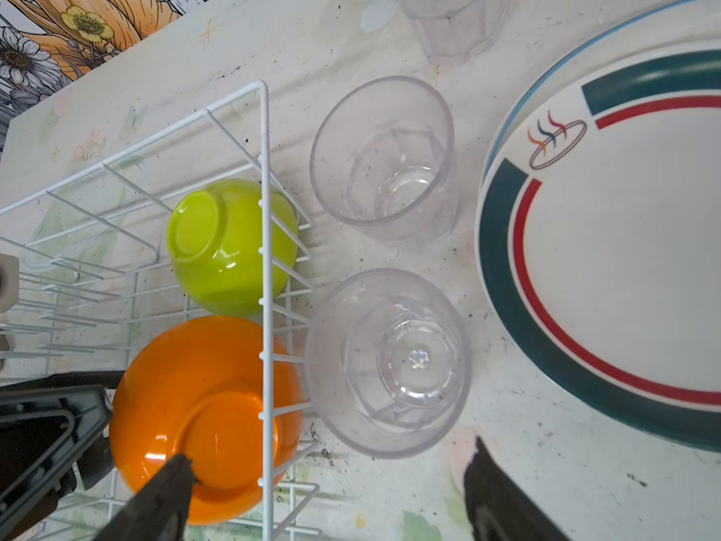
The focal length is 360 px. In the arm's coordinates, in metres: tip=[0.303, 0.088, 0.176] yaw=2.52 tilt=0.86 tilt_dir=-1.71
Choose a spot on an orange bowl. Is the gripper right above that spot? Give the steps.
Orange bowl: pixel (190, 391)
Spot straight below the gripper: (438, 414)
Offset right in the image ≈ -0.096 m
Offset up in the image ≈ 0.016 m
Image right, in the arm's axes = (cos(yaw), sin(yaw)) = (cos(2.52), sin(2.52)) = (-0.813, 0.582)
Image up, in the arm's axes = (-sin(yaw), cos(yaw)) = (-0.582, -0.813)
Move = offset right · image right + offset up · image up = -0.096 · (-0.813, 0.582) + 0.016 · (-0.582, -0.813) = (0.069, -0.069) m
Target = tip + move = (0.303, 0.088) + (0.069, -0.069) = (0.372, 0.019) m
Distance to move = √(0.069² + (-0.069)²) = 0.098 m
Lined up (within 0.02 m)? 0.098 ≥ 0.02, so no
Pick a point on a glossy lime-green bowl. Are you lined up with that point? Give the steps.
Glossy lime-green bowl: pixel (215, 227)
Spot straight below the gripper: (438, 414)
Offset right in the image ≈ -0.132 m
Offset up in the image ≈ 0.117 m
Image right, in the arm's axes = (cos(yaw), sin(yaw)) = (cos(2.52), sin(2.52)) = (-0.813, 0.582)
Image up, in the arm's axes = (-sin(yaw), cos(yaw)) = (-0.582, -0.813)
Move = offset right · image right + offset up · image up = -0.132 · (-0.813, 0.582) + 0.117 · (-0.582, -0.813) = (0.039, -0.172) m
Target = tip + move = (0.303, 0.088) + (0.039, -0.172) = (0.342, -0.084) m
Distance to move = √(0.039² + (-0.172)²) = 0.176 m
Lined up (within 0.02 m)? 0.176 ≥ 0.02, so no
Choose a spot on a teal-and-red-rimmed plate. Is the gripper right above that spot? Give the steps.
Teal-and-red-rimmed plate: pixel (663, 217)
Spot straight below the gripper: (438, 414)
Offset right in the image ≈ 0.122 m
Offset up in the image ≈ 0.095 m
Image right, in the arm's axes = (cos(yaw), sin(yaw)) = (cos(2.52), sin(2.52)) = (-0.813, 0.582)
Image up, in the arm's axes = (-sin(yaw), cos(yaw)) = (-0.582, -0.813)
Move = offset right · image right + offset up · image up = 0.122 · (-0.813, 0.582) + 0.095 · (-0.582, -0.813) = (-0.154, -0.006) m
Target = tip + move = (0.303, 0.088) + (-0.154, -0.006) = (0.149, 0.082) m
Distance to move = √((-0.154)² + (-0.006)²) = 0.154 m
Lined up (within 0.02 m)? 0.154 ≥ 0.02, so no
